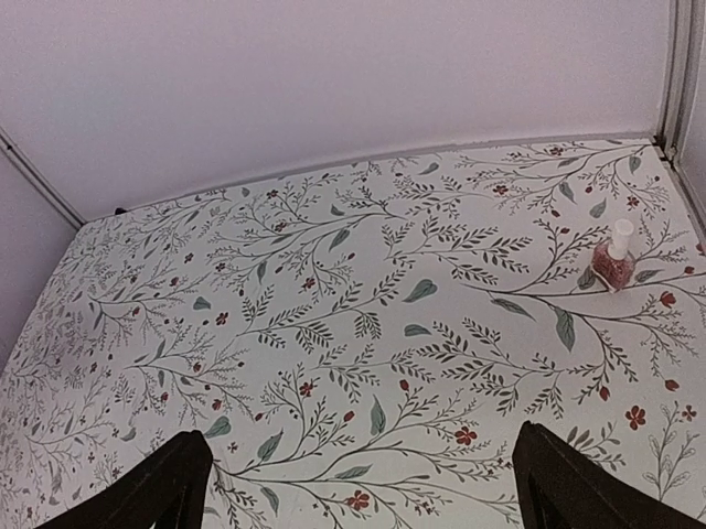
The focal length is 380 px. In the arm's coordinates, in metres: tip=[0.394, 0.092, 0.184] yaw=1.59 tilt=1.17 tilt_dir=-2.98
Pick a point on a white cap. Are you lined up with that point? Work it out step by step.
White cap: at (623, 228)
Going straight down, the gripper lands at: (443, 494)
Gap right in the image ≈ 0.166 m
Gap up in the image ≈ 0.137 m
Image right, in the arm's axes = (cos(yaw), sin(yaw)) = (cos(1.59), sin(1.59)) = (-0.019, 1.000)
Image up, in the arm's axes = (-sin(yaw), cos(yaw)) = (-1.000, -0.019)
Move = gap right · image right + gap up · image up = 0.166 · (-0.019, 1.000) + 0.137 · (-1.000, -0.019) = (-0.140, 0.163) m
New position = tip + move = (0.394, 0.092) + (-0.140, 0.163) = (0.254, 0.255) m
Length of the move = √((-0.140)² + 0.163²) = 0.215 m
Lined up (within 0.02 m)? 0.215 ≥ 0.02, so no
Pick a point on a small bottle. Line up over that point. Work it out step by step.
Small bottle: at (613, 263)
Going straight down, the gripper lands at: (443, 494)
Gap right in the image ≈ 0.162 m
Gap up in the image ≈ 0.132 m
Image right, in the arm's axes = (cos(yaw), sin(yaw)) = (cos(1.59), sin(1.59)) = (-0.019, 1.000)
Image up, in the arm's axes = (-sin(yaw), cos(yaw)) = (-1.000, -0.019)
Move = gap right · image right + gap up · image up = 0.162 · (-0.019, 1.000) + 0.132 · (-1.000, -0.019) = (-0.135, 0.159) m
New position = tip + move = (0.394, 0.092) + (-0.135, 0.159) = (0.259, 0.251) m
Length of the move = √((-0.135)² + 0.159²) = 0.209 m
Lined up already (within 0.02 m)? 0.209 ≥ 0.02, so no
